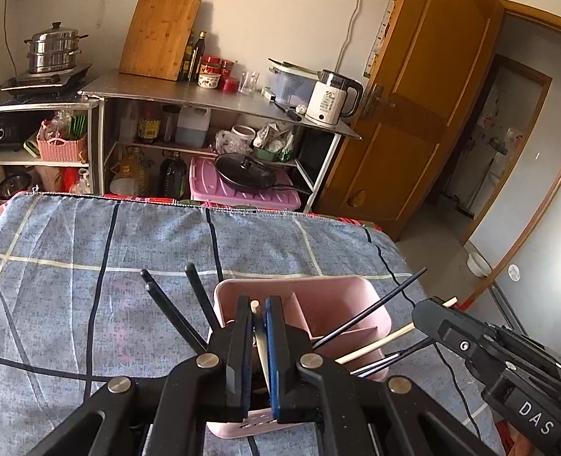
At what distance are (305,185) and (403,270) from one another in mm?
1014

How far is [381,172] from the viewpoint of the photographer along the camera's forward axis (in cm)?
155.9

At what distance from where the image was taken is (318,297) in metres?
0.26

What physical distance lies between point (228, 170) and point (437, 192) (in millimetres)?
2784

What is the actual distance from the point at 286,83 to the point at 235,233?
1042mm

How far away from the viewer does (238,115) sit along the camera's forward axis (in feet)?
4.88

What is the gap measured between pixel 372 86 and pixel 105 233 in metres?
1.29

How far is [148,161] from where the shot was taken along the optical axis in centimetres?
137.7

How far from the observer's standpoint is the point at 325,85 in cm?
108.4

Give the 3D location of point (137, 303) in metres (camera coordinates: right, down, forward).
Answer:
(-0.171, 0.091, 0.305)

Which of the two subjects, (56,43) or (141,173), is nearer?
(56,43)

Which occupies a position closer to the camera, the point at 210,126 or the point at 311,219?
the point at 311,219

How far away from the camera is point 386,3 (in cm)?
121.2

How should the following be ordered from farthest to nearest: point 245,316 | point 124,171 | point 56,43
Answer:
1. point 124,171
2. point 56,43
3. point 245,316

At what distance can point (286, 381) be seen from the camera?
0.237 ft

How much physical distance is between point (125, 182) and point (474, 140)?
3.60 metres

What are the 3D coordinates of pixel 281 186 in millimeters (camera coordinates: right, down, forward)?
(7, -188, 1291)

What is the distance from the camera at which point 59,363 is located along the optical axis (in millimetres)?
208

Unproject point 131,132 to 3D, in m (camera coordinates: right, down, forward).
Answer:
(-0.734, -0.481, 1.220)

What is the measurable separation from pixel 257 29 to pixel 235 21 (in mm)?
121

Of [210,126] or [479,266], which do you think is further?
[479,266]

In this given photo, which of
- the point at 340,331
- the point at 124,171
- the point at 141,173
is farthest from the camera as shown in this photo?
the point at 141,173

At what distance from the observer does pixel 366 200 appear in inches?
66.47
